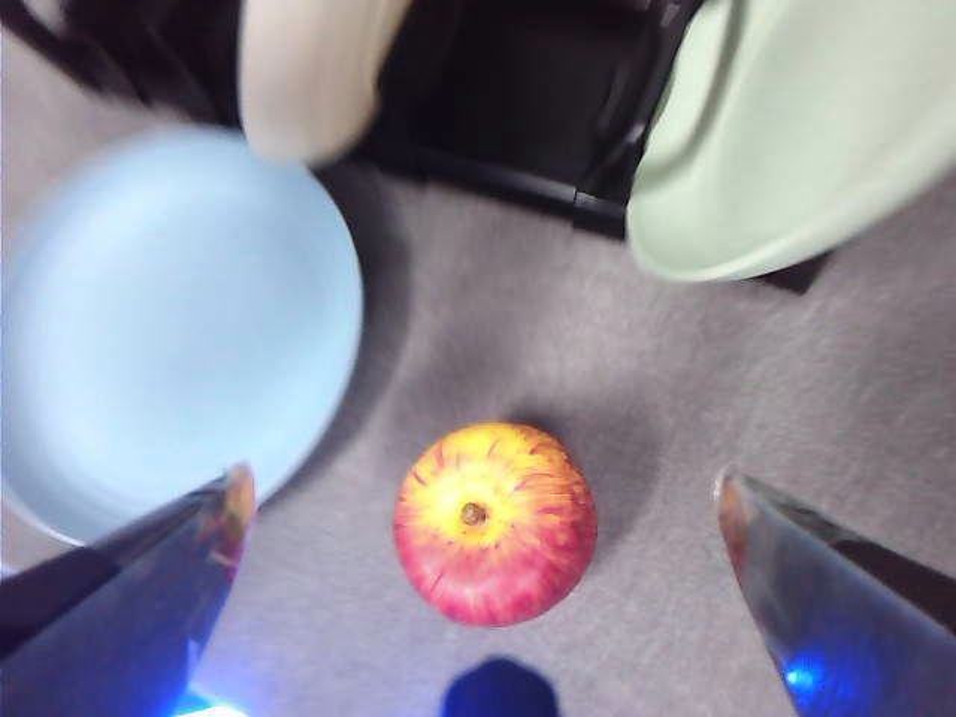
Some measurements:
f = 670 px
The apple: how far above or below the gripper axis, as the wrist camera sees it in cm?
Down: 5.8 centimeters
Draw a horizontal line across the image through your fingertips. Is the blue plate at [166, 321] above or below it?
Above
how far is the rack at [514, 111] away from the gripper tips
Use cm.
About 23.5 centimeters
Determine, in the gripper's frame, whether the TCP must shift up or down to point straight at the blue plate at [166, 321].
Down
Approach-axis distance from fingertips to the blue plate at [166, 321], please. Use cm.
About 20.2 centimeters
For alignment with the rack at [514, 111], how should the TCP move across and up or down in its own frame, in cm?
Right: 1.2 centimeters, up: 6.5 centimeters
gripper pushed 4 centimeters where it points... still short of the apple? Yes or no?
Yes
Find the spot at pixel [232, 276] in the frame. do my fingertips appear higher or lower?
Lower
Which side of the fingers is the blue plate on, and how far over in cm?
Left: 15.9 centimeters
